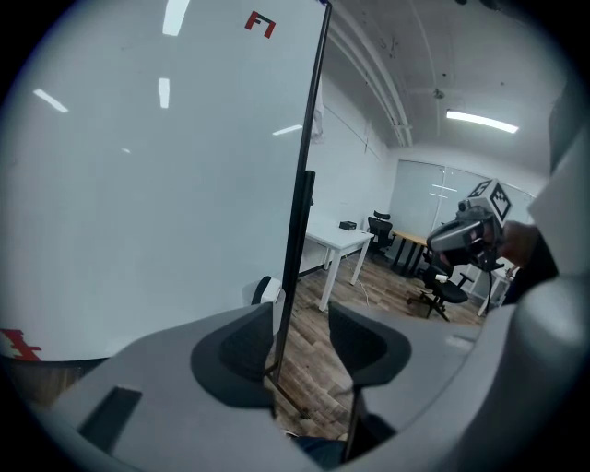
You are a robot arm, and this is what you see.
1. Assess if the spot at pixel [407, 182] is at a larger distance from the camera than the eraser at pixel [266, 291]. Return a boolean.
True
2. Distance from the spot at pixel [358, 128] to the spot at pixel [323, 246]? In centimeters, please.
198.5
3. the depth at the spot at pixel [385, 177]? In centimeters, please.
304.1
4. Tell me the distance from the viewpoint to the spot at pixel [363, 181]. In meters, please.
2.333
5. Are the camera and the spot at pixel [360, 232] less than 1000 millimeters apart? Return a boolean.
False
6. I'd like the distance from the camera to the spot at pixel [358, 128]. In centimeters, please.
179.8
